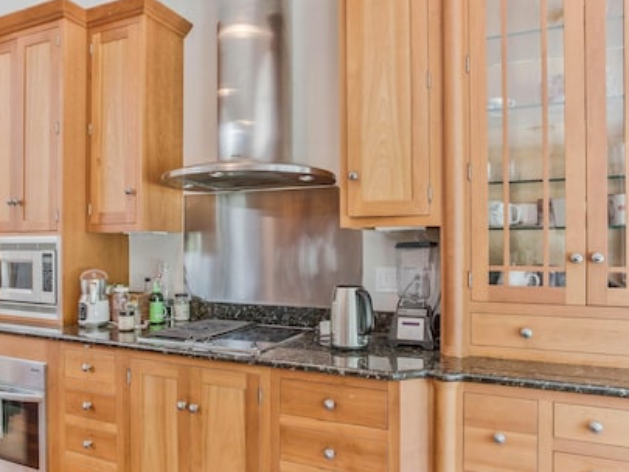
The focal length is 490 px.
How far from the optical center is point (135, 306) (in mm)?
2411

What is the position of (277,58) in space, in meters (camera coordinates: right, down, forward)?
(-0.19, -0.86, 2.39)

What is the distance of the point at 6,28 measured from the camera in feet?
8.51

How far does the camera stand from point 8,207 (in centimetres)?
259

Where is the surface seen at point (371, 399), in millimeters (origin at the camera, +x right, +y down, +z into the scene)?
(192, 556, 1638)

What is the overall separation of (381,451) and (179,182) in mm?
1564

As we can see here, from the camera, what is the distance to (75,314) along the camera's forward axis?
2.49 m

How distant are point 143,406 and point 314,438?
2.50ft

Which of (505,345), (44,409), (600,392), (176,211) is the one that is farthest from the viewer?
(176,211)

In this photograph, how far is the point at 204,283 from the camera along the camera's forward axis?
2.65m

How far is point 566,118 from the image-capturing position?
5.65ft

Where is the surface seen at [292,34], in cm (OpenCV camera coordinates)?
(-11, -102, 251)

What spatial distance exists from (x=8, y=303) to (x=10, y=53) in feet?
4.45

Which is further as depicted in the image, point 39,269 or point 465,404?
point 39,269

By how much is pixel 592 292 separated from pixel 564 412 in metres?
0.42

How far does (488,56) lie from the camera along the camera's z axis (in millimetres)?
1835

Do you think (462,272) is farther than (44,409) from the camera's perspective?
No

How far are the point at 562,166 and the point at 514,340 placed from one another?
2.06 ft

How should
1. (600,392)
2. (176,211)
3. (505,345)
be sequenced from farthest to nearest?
(176,211) > (505,345) > (600,392)

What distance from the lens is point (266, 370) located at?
178 centimetres

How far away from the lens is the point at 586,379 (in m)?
1.52

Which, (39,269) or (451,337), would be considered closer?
(451,337)

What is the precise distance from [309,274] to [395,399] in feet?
3.08
